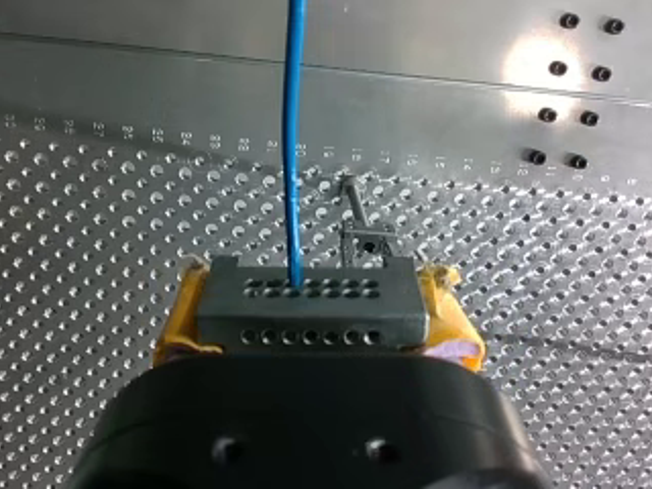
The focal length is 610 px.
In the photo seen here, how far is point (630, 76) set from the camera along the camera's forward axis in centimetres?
44.3

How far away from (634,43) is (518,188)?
0.123m

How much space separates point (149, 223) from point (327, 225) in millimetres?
137

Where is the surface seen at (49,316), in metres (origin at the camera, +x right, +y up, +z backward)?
(-0.219, -0.057, -0.483)

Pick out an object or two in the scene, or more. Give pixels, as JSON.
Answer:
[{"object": "blue cable", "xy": [292, 131]}, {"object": "grey connector", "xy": [308, 300]}]

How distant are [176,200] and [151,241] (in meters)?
0.039

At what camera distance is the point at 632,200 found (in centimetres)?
47.7

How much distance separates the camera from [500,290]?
50.2 cm

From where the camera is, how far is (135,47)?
0.428 meters

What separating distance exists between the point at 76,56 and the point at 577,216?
0.388 m

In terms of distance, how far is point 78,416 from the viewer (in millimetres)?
525

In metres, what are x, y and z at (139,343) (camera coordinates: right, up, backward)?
(-0.155, -0.082, -0.507)

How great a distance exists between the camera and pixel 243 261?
48.9 centimetres

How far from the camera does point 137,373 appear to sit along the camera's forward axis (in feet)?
1.702

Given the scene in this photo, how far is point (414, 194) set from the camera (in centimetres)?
47.0
